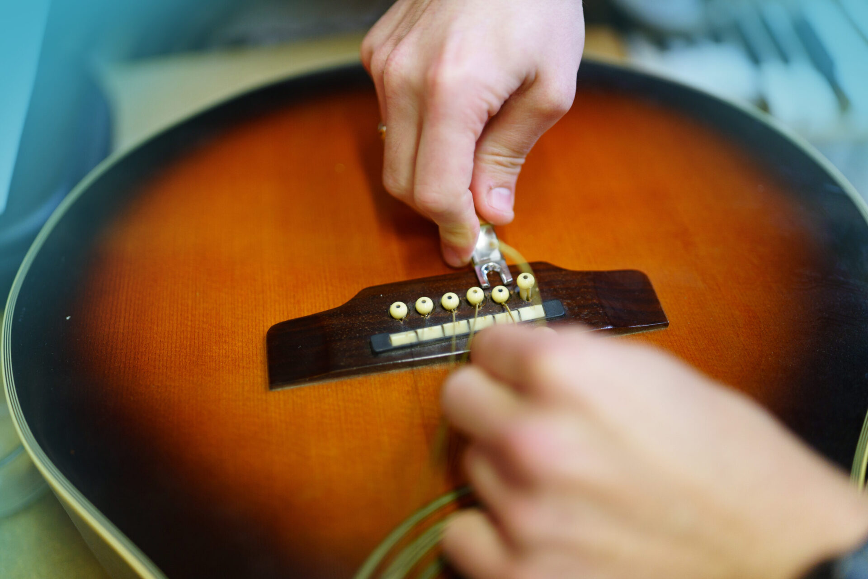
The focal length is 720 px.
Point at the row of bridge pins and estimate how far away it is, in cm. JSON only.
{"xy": [472, 298], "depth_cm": 30.2}
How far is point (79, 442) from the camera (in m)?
0.268
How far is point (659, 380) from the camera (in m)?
0.210
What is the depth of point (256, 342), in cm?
29.3
